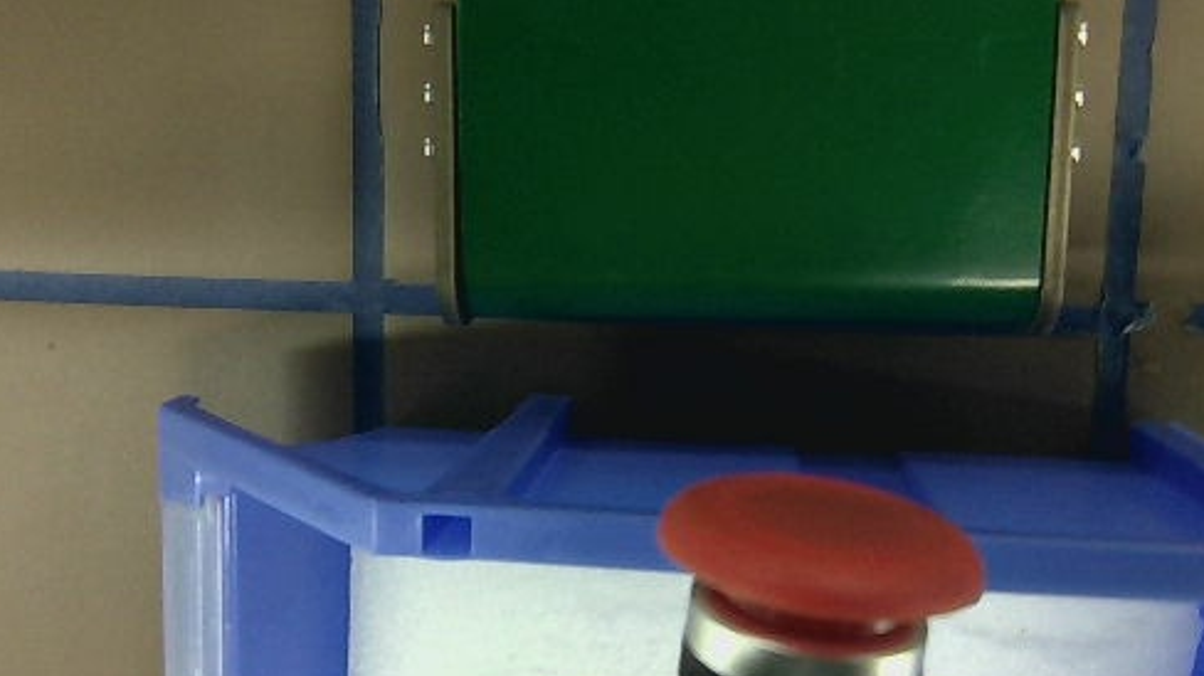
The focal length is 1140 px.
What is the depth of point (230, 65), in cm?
35.8
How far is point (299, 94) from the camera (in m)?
0.359
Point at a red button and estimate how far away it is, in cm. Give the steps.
Position in the image: (812, 548)
Opposite edges: (659, 526), (984, 573)
Apparent span = √((984 − 659)² + (573 − 526)²) = 328 px
Actual span ≈ 4.2 cm
Depth = focal length × actual span / apparent span = 1140 × 4.2 / 328 = 14.6 cm
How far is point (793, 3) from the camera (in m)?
0.278
